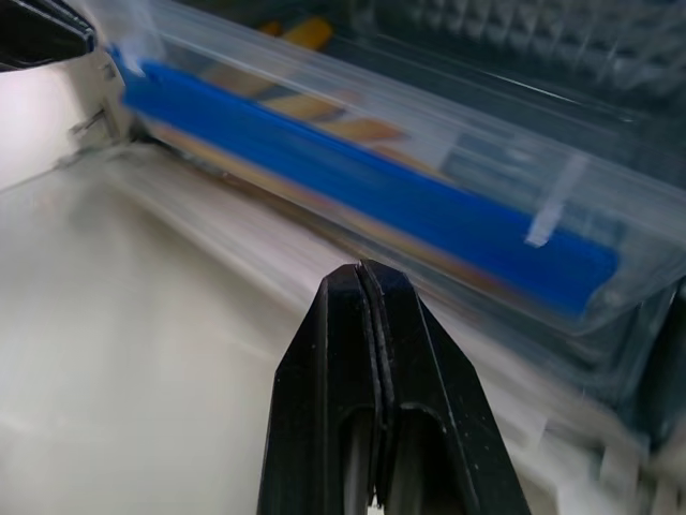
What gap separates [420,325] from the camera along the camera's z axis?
0.228 feet

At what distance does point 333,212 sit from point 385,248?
0.03 m

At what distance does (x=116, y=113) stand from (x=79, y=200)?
0.212 ft

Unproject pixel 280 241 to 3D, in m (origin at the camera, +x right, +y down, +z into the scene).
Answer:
(-0.024, -0.005, 0.182)

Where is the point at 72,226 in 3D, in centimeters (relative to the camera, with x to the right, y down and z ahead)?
(-14.0, -1.5, 22.4)

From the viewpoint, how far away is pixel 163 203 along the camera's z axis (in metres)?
0.20

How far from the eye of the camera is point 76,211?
232mm

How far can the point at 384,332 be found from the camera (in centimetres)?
6.7

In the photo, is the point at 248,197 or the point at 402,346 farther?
the point at 248,197

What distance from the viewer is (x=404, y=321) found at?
0.228 feet

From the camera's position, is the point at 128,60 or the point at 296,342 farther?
the point at 128,60

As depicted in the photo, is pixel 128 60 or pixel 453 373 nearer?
pixel 453 373

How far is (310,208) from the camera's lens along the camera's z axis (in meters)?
0.18

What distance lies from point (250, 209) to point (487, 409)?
0.15 m

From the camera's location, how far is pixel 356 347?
0.214 feet

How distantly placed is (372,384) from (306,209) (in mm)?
131

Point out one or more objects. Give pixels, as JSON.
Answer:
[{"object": "blue strip", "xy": [429, 209]}]

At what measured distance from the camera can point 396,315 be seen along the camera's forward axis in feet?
0.23
